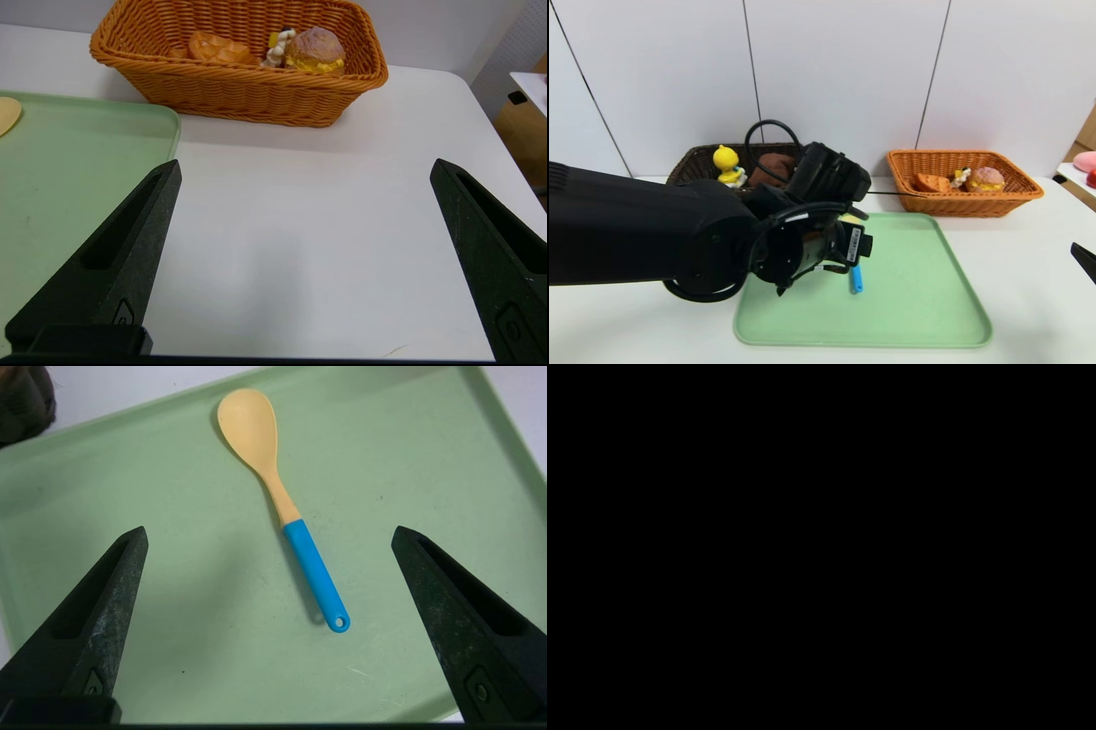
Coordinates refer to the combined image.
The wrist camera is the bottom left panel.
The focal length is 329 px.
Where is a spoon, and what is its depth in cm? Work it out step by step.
Position in the image: (282, 503)
Opposite edges: (234, 391), (338, 632)
Apparent size = √((338 - 234)² + (632 - 391)²) = 262 px
Physical size ≈ 18.5 cm
Distance from the camera = focal length · physical size / apparent size = 329 · 18.5 / 262 = 23.2 cm
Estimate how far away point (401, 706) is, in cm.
21.8
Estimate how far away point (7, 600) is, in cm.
21.2
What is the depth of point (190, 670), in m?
0.212
